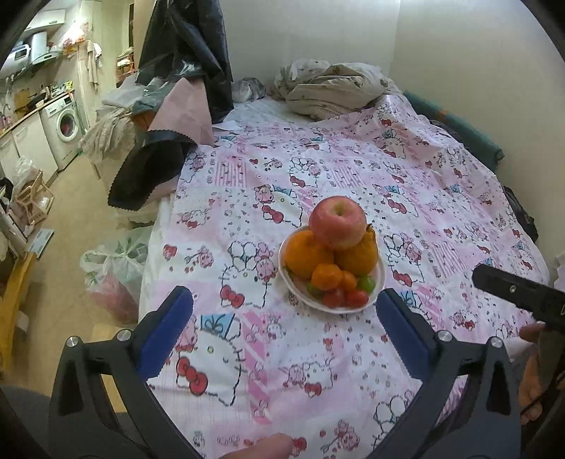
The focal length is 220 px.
Estimate the red apple near (338,220)'s real width, not how big it looks in the image. (in centimetres)
7.9cm
How far back from the lens is the pink cartoon-print cloth in centimetres?
24.7cm
which is deeper the white plate or the red apple near (338,220)
the white plate
Estimate the real-world distance between the red apple near (338,220) and the white plate near (297,287). (in centimetres)
12.7cm
